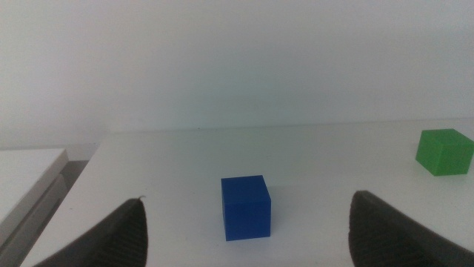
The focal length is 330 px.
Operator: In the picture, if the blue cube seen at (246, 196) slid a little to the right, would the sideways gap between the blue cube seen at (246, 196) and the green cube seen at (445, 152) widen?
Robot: no
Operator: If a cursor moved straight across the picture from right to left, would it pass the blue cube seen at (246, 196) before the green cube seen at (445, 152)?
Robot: no
